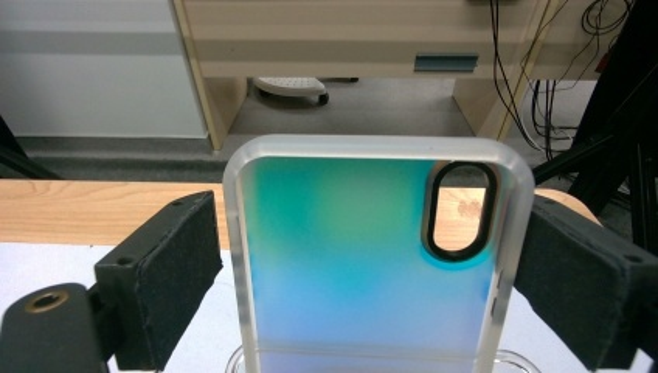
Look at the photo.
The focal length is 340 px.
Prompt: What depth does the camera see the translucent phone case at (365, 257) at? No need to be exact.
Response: About 4 inches.

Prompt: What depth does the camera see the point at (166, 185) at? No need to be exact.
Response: About 13 inches.

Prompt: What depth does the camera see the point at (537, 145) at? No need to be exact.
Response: About 56 inches.

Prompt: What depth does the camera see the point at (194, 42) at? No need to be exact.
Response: About 47 inches.

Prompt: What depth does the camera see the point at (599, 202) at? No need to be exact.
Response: About 43 inches.

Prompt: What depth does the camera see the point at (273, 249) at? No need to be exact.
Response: About 3 inches.

